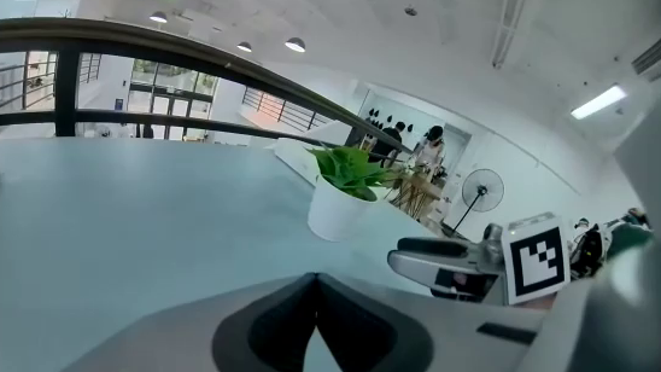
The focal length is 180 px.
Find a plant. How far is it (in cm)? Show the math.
Pixel: (344, 168)
Endpoints: (334, 185), (362, 150)
Apparent span = sqrt((362 - 334)**2 + (185 - 150)**2) = 45 px
True span ~ 7.0 cm
Distance from the camera = focal length * true span / apparent span = 180 * 7.0 / 45 = 28.0 cm
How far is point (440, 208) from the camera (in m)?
3.120
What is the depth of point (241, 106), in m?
6.511
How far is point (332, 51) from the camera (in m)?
4.214
